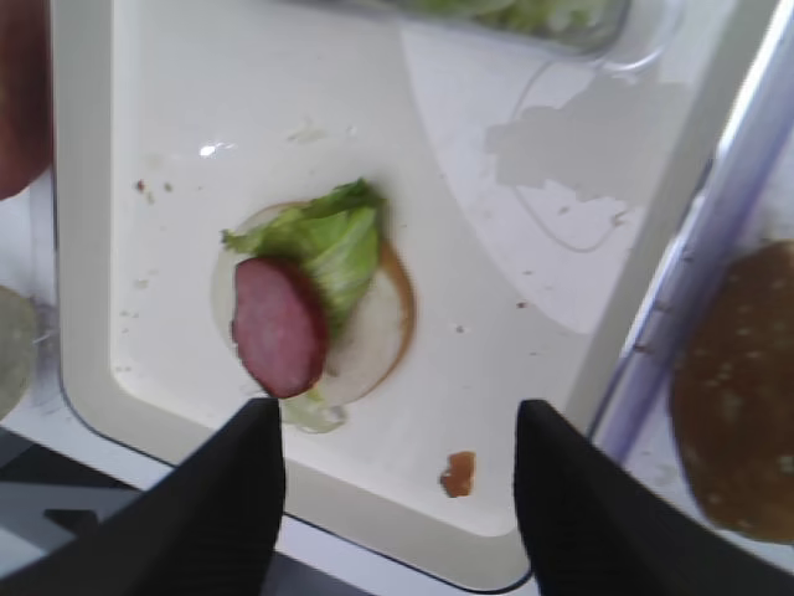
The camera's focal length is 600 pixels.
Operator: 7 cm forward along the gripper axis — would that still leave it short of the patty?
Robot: Yes
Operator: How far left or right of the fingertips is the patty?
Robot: From here, 4.7 cm left.
